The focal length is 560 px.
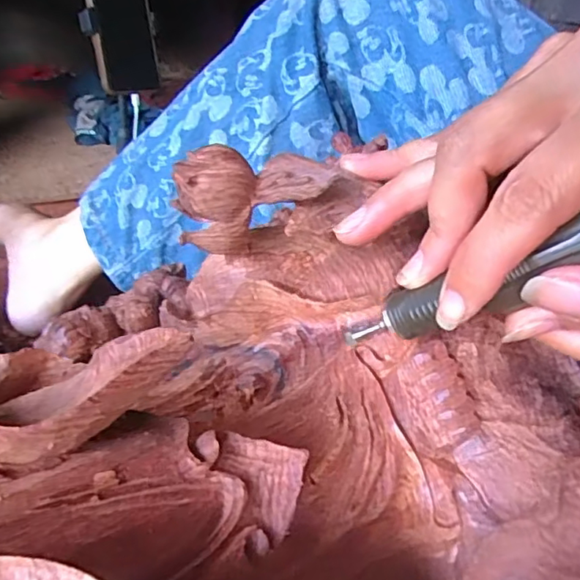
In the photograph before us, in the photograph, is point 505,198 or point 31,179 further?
point 31,179

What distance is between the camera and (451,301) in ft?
0.542

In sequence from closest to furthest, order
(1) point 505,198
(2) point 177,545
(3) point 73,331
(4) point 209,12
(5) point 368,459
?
(2) point 177,545, (1) point 505,198, (5) point 368,459, (3) point 73,331, (4) point 209,12

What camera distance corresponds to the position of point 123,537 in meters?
0.121

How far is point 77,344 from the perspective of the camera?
0.269 meters

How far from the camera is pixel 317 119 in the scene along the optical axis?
40.7 cm

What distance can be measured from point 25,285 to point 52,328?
281 mm

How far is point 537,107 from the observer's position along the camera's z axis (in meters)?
0.154

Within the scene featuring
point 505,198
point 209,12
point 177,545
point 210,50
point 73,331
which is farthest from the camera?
point 210,50

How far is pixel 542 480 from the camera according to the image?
187mm

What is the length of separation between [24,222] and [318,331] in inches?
16.84

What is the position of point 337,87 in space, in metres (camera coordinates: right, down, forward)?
(0.037, -0.155, 0.414)

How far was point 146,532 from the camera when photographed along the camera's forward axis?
0.409ft

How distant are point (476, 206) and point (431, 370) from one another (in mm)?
58

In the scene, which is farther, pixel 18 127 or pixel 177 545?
pixel 18 127

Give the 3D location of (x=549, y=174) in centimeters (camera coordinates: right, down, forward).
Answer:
(6.8, -3.1, 14.4)

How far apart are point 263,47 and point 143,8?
322mm

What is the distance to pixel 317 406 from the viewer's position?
0.614ft

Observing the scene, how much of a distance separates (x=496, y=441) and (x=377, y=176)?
0.099m

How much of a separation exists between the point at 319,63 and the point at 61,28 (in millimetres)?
1142

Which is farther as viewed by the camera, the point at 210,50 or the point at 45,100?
the point at 210,50

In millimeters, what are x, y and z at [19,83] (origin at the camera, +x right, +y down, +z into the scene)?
(-581, -444, 1169)

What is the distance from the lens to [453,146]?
15.9cm
